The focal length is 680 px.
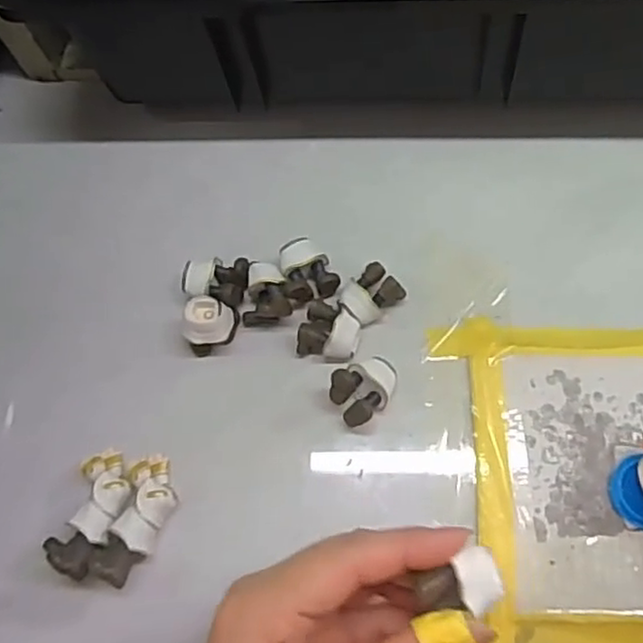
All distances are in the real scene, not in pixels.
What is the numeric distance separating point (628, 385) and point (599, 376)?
0.044ft

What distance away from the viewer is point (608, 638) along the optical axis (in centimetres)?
27.4

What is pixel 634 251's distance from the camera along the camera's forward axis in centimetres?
32.5

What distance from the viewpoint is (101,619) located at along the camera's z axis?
310 mm

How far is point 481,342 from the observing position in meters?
0.318

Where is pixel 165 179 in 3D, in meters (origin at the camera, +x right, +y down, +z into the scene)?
(-0.082, -0.081, 0.375)

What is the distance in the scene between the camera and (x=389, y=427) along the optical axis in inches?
12.40

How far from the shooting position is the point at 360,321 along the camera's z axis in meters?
0.324

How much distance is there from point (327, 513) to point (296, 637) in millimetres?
84

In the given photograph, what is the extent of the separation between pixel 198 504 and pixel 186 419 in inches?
1.53

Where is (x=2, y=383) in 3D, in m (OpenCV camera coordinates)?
(-0.147, 0.026, 0.342)

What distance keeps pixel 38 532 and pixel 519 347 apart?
8.99 inches

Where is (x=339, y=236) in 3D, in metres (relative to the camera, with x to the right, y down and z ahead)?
(0.012, -0.047, 0.352)

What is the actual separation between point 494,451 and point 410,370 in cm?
5.3

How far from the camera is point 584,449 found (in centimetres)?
29.8

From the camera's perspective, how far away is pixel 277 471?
30.9 centimetres

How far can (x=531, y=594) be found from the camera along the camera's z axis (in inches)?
11.16
